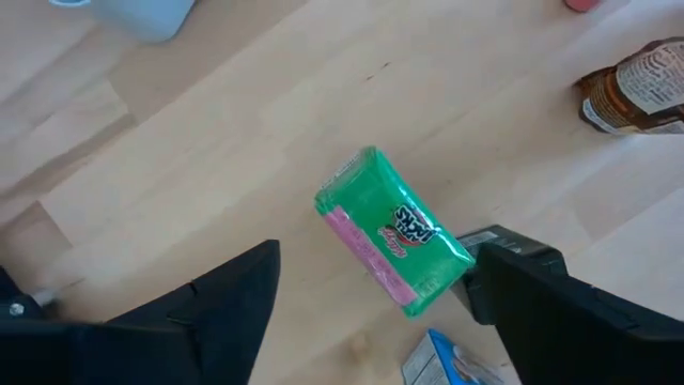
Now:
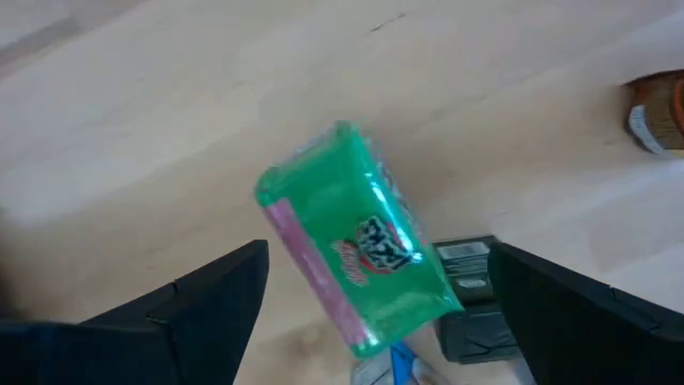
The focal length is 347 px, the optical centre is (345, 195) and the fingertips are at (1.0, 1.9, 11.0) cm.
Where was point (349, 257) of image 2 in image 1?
[391, 238]
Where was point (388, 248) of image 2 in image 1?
[417, 226]
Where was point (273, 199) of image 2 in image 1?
[330, 208]
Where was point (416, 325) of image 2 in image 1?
[448, 282]
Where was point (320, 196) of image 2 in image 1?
[362, 198]
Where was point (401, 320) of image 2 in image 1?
[437, 279]
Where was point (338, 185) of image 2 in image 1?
[373, 188]
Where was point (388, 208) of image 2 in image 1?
[411, 199]
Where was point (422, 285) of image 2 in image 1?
[446, 249]
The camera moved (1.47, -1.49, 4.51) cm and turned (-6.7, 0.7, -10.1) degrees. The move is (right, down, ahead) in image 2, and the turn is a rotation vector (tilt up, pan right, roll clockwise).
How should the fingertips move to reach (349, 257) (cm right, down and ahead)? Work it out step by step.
Same point in image 1: (391, 238)
Lens distortion: small
With the camera's turn undone = (391, 238) rotated by (6.7, -0.7, 10.1) degrees = (382, 204)
Parallax in y = 204 - 257 = -53 px
Pixels from centre = 204 - 195 = 9 px
Depth = (focal length × move down - pixels from centre × move ahead) / parallax = (347 × (-1.49) - 9 × 4.51) / (-53) = (-517.03 - 40.59) / (-53) = -557.62 / (-53) = 10.5 cm
Right of the camera = (x - centre x) × depth / focal length = (349 - 345) × 10.5 / 347 = 0.1 cm
Down from the camera = (y - centre y) × depth / focal length = (257 - 195) × 10.5 / 347 = 1.9 cm
From the fingertips = (right, down, depth) - fingertips = (0.1, 1.9, 10.5) - (1.0, 1.9, 11.0) = (-0.9, 0.0, -0.5) cm
Would closing now pinch that exact spot? yes
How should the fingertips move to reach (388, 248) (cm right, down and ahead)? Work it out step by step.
Same point in image 1: (417, 226)
Lens distortion: small
With the camera's turn undone = (417, 226) rotated by (6.7, -0.7, 10.1) degrees = (409, 197)
Parallax in y = 197 - 248 = -51 px
Pixels from centre = 197 - 195 = 2 px
Depth = (focal length × move down - pixels from centre × move ahead) / parallax = (347 × (-1.49) - 2 × 4.51) / (-51) = (-517.03 - 9.02) / (-51) = -526.05 / (-51) = 10.3 cm
Right of the camera = (x - centre x) × depth / focal length = (388 - 345) × 10.3 / 347 = 1.3 cm
Down from the camera = (y - centre y) × depth / focal length = (248 - 195) × 10.3 / 347 = 1.6 cm
From the fingertips = (right, down, depth) - fingertips = (1.3, 1.6, 10.3) - (1.0, 1.9, 11.0) = (0.3, -0.3, -0.7) cm
Would closing now pinch that exact spot? yes
